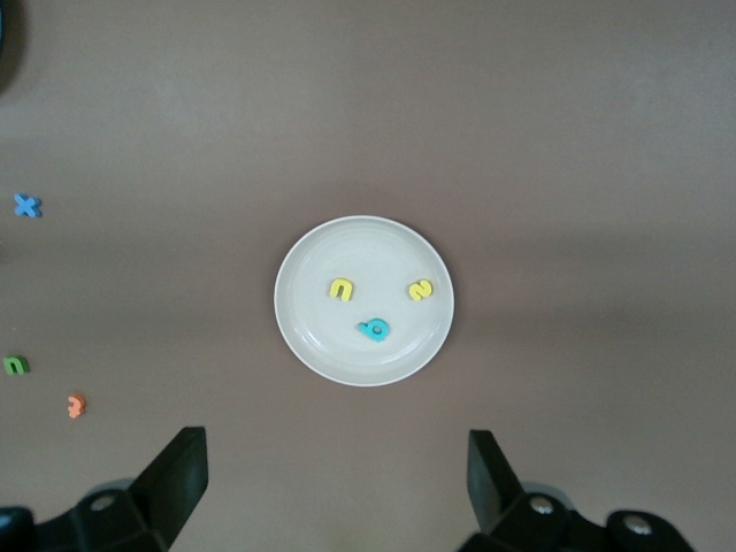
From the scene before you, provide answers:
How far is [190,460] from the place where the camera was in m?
0.136

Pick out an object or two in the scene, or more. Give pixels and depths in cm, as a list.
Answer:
- plate [301,335]: 52.3 cm

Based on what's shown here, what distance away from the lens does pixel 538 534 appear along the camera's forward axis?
9.5cm

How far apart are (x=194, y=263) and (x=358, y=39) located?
0.306 m

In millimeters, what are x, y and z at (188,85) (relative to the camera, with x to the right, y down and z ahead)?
(-195, -205, 470)

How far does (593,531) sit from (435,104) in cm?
42.8

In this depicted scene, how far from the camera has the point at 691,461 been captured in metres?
0.540

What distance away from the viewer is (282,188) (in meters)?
0.491

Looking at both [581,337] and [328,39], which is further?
[581,337]

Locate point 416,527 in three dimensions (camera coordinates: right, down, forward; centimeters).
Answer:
(6.2, 33.8, 59.8)

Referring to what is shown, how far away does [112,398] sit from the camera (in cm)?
58.1

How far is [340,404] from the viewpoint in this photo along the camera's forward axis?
21.93 inches

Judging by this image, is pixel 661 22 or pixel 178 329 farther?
pixel 178 329

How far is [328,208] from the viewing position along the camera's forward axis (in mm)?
494

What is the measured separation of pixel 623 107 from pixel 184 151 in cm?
46.4

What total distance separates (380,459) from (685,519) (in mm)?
395

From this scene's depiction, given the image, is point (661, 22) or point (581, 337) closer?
point (661, 22)

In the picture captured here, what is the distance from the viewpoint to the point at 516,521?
3.91 inches
